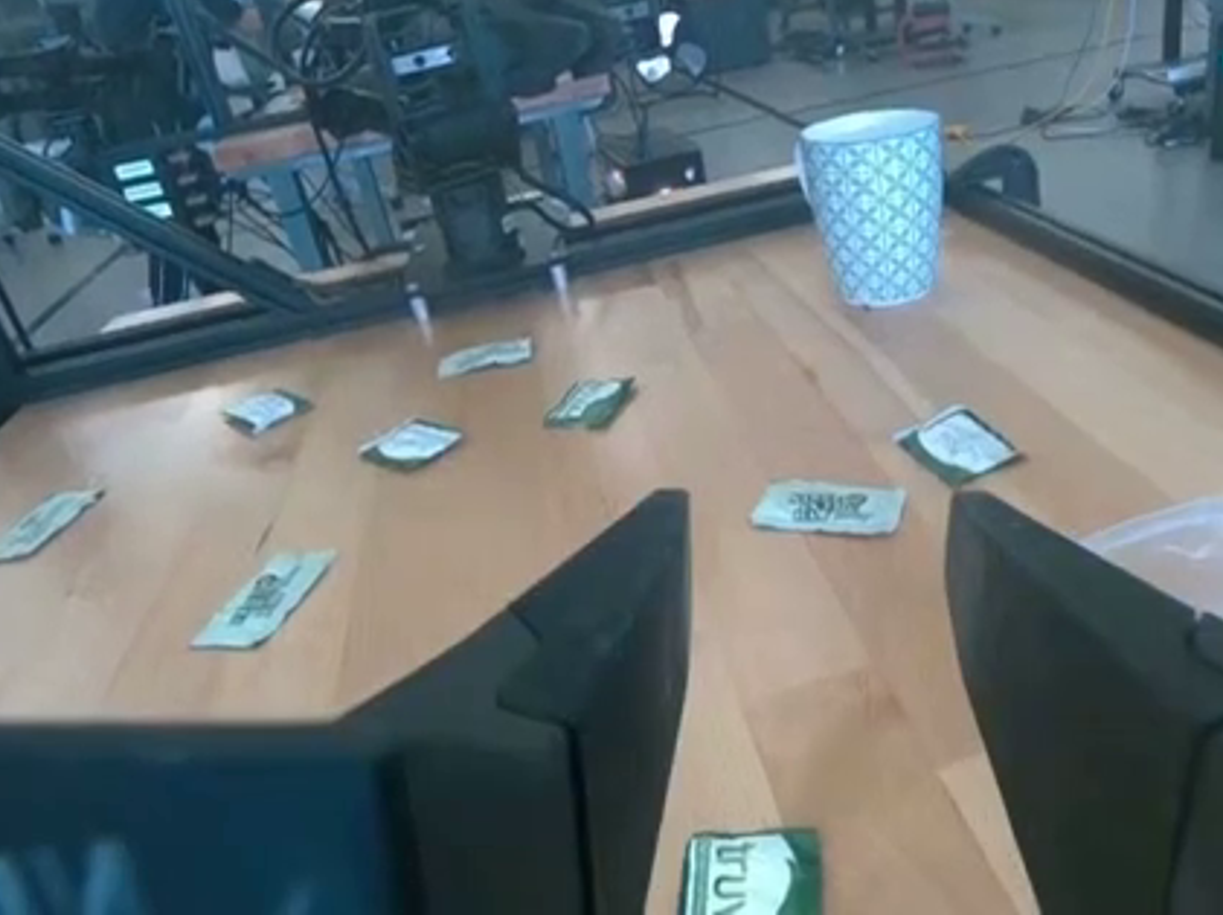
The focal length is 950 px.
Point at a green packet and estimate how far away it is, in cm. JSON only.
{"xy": [750, 872], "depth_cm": 23.6}
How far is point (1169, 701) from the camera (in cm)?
6.2
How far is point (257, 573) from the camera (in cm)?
42.7
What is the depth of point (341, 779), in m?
0.034
